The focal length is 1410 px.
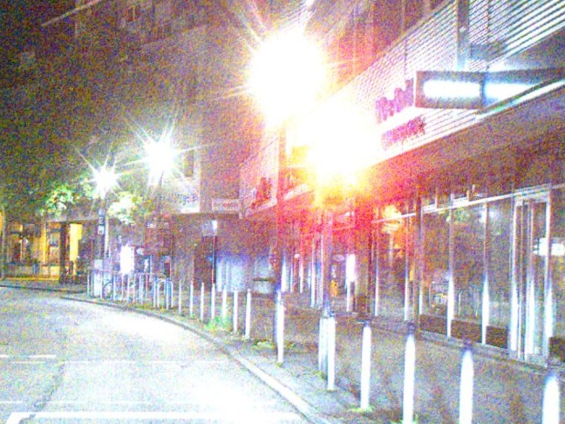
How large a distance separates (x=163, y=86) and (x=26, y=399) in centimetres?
4948

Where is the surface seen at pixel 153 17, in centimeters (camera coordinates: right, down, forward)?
(-626, -891, 6810)

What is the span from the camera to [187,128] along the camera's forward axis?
62.0 meters

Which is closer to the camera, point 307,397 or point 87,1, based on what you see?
point 307,397

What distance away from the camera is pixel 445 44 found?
2155 cm

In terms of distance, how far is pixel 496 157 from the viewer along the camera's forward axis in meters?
24.3

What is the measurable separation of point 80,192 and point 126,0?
14408 millimetres

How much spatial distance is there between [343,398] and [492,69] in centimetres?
533

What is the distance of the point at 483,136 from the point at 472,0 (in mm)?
3426

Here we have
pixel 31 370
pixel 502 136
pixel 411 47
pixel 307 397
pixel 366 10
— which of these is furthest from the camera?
pixel 366 10

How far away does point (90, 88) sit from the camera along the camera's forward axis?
58.7m

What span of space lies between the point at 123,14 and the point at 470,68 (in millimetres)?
54515

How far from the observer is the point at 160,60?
64969mm

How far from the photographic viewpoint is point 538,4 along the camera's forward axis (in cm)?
1696

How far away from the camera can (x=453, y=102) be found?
719 inches

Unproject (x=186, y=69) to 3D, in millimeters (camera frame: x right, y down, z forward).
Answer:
(-4273, -6025, 62433)

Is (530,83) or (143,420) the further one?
(530,83)

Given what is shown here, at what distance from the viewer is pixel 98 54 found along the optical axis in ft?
203

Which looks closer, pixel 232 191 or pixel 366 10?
pixel 366 10

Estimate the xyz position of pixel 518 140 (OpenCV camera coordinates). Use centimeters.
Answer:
(367, -105, 2248)

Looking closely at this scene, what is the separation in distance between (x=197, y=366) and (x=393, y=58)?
738cm

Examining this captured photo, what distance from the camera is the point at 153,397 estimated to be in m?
15.9

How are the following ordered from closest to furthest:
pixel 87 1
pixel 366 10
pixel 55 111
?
pixel 366 10 → pixel 55 111 → pixel 87 1
